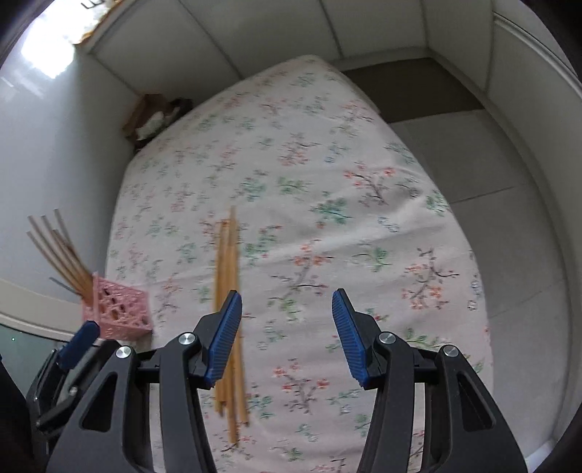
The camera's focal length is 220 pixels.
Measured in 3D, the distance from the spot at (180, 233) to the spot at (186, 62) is 743 millimetres.
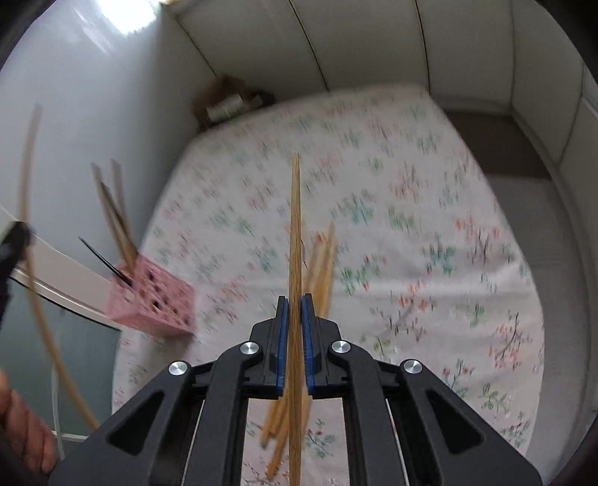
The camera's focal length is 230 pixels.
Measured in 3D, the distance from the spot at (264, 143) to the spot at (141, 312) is 341 millimetres.
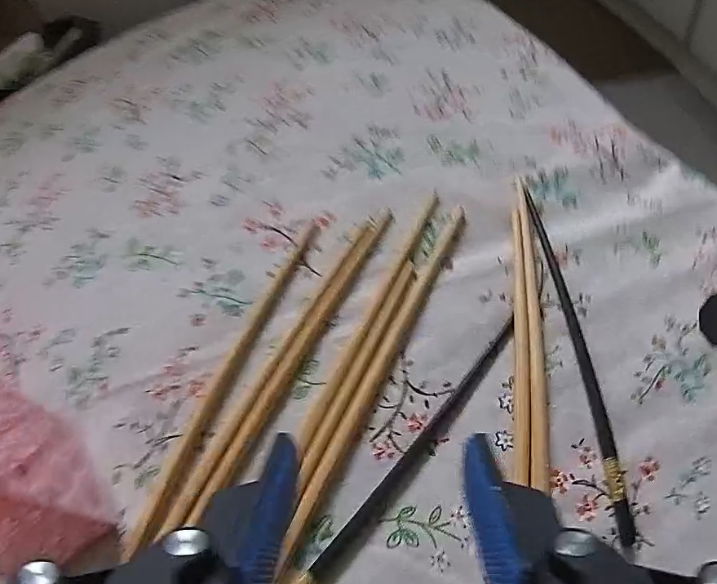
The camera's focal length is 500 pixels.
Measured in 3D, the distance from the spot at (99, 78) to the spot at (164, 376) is 329 millimetres.
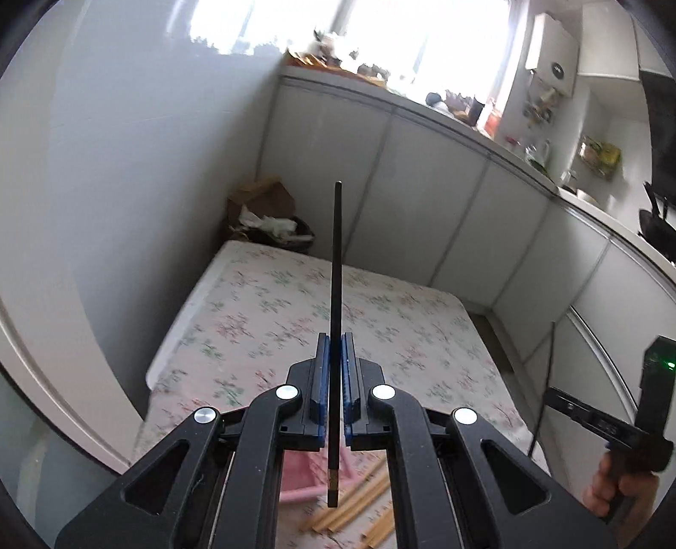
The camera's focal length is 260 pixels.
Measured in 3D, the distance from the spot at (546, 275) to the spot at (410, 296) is 757 millimetres.
